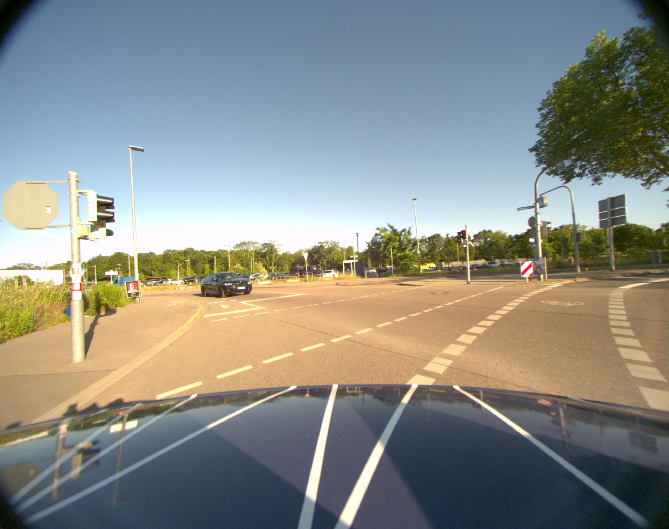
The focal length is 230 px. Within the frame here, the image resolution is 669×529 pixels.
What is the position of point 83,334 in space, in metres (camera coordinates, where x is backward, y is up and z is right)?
(-6.48, -1.85, -6.96)

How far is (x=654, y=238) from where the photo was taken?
30.1 m

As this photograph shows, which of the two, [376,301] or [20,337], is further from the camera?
[376,301]

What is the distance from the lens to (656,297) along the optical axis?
25.0ft

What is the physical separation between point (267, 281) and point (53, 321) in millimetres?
23501

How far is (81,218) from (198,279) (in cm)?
3776

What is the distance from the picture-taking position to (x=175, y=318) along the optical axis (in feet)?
27.4

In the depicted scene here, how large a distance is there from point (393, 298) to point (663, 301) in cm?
797

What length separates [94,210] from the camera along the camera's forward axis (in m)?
4.24

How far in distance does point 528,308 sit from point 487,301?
141cm

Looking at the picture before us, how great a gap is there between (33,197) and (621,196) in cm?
2526

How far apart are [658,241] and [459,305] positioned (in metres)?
43.0

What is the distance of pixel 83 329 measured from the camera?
7017 millimetres

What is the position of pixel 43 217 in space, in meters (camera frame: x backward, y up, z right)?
(-4.21, 0.89, -5.23)

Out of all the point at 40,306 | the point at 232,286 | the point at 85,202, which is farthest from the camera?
the point at 232,286

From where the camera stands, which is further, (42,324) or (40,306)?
(40,306)

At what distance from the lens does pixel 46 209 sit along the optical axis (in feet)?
13.8

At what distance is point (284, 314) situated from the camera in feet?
27.6

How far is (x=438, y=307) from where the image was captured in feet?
26.1

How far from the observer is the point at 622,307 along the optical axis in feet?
21.5

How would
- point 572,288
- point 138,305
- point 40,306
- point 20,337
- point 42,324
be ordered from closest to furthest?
point 20,337
point 42,324
point 40,306
point 572,288
point 138,305

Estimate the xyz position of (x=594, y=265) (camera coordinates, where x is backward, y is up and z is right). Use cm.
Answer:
(-2211, 20, 2431)

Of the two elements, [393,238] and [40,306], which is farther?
[393,238]
